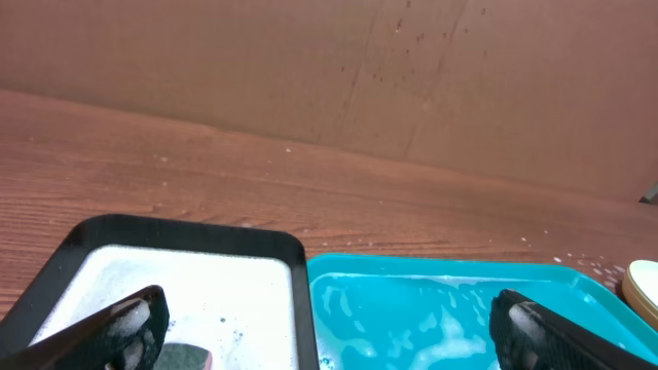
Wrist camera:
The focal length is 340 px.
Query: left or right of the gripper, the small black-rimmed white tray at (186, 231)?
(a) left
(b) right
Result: a
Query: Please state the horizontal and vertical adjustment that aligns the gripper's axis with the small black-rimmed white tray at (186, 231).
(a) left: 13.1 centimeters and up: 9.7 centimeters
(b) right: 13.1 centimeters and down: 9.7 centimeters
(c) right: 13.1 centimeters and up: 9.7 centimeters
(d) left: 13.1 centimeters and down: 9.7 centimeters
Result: d
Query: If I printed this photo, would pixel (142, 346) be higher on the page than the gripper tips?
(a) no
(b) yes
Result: a
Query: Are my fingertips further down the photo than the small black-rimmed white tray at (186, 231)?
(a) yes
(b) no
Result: a
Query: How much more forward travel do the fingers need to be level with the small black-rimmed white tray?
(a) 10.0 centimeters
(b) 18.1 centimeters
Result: b
